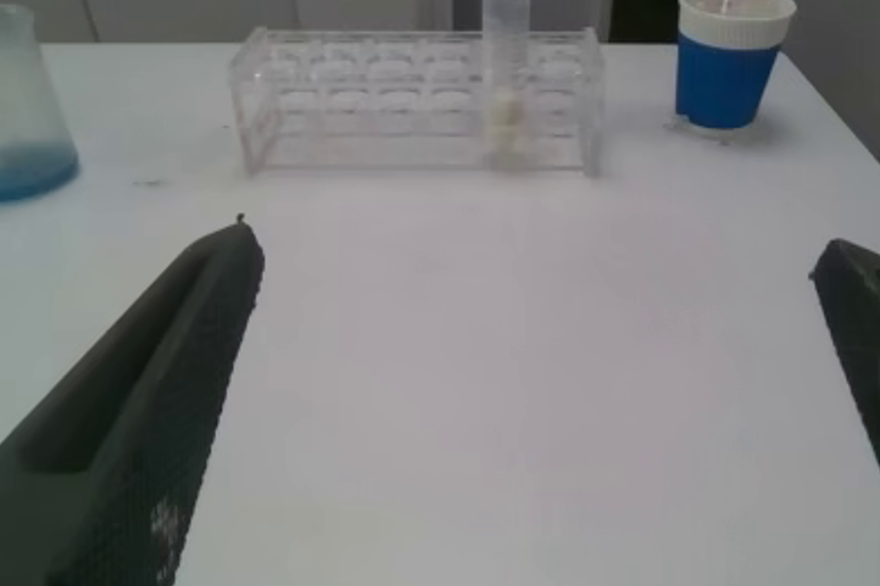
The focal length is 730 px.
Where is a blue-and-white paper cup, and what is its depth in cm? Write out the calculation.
Location: (730, 43)
Edges: (679, 56), (776, 59)
Size in the image = √((776 - 679)² + (59 - 56)²) = 97 px
True size ≈ 6.4 cm
Distance from the camera = focal length · true size / size in the image = 730 · 6.4 / 97 = 48.2 cm
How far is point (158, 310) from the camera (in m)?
0.096
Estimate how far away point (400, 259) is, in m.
0.414
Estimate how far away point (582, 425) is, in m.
0.319
